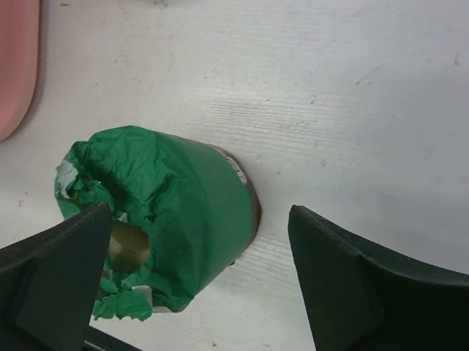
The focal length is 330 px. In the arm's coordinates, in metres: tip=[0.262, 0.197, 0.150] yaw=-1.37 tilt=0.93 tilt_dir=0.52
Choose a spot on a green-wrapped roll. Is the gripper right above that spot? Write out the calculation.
Green-wrapped roll: at (173, 185)
Going straight down, the gripper lands at: (267, 189)
Error right in the picture ≈ -0.023 m
Error up in the picture ≈ 0.010 m
Picture right, in the arm's axes = (cos(yaw), sin(yaw)) = (cos(-1.37), sin(-1.37)) = (0.199, -0.980)
Picture up, in the arm's axes = (-sin(yaw), cos(yaw)) = (0.980, 0.199)
Move = error right × picture right + error up × picture up = -0.023 × (0.199, -0.980) + 0.010 × (0.980, 0.199) = (0.005, 0.025) m
Goal = tip + move = (0.262, 0.197) + (0.005, 0.025) = (0.267, 0.222) m
Length of the move = √(0.005² + 0.025²) = 0.025 m
Lined up (within 0.02 m)? 0.025 ≥ 0.02, so no
